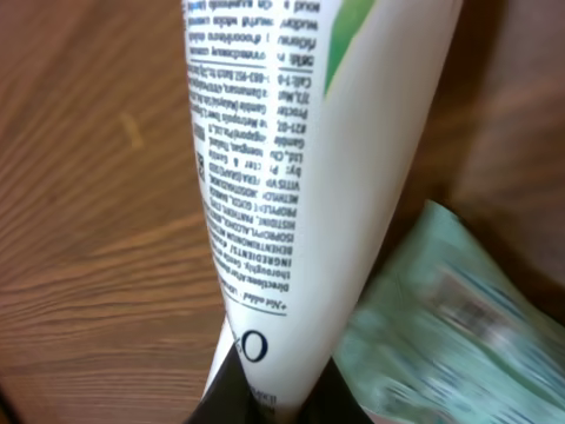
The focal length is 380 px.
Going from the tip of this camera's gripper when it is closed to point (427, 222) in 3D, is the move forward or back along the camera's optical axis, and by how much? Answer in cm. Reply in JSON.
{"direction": "forward", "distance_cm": 5.0}

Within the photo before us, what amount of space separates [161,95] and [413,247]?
13.9 cm

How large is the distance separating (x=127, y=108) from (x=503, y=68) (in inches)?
6.84

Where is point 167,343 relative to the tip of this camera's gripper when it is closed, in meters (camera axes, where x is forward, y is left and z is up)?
(0.147, 0.072, -0.049)

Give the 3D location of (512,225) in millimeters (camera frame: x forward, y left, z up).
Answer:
(138, -83, -5)

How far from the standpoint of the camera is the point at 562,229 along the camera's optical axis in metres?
0.132

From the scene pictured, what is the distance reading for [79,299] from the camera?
27.1 centimetres

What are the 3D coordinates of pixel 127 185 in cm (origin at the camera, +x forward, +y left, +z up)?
(21.8, 8.9, 1.5)

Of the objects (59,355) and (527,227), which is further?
(59,355)

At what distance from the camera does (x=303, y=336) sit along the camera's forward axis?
6.0 cm

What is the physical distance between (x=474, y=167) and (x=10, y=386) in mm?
445

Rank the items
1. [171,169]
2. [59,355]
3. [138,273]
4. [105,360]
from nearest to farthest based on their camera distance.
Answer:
[171,169] < [138,273] < [105,360] < [59,355]

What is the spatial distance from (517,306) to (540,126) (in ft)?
0.199

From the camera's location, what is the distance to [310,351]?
0.205ft

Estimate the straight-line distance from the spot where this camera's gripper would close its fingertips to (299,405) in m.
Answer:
0.027

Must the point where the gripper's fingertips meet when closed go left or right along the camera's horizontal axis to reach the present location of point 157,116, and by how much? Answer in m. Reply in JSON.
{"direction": "left", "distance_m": 0.063}

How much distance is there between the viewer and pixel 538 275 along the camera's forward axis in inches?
5.46

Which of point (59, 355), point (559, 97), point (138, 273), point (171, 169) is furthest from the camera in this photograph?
point (59, 355)

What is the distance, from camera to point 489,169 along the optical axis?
13.6cm

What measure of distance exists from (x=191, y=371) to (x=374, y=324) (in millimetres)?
143

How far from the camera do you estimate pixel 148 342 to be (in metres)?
0.250

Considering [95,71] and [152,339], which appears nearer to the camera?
[95,71]

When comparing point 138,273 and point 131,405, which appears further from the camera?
point 131,405

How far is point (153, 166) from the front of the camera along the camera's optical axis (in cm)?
20.5

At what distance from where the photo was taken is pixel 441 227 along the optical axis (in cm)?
14.2

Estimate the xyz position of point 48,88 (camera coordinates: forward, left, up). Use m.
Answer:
(0.224, 0.139, 0.073)
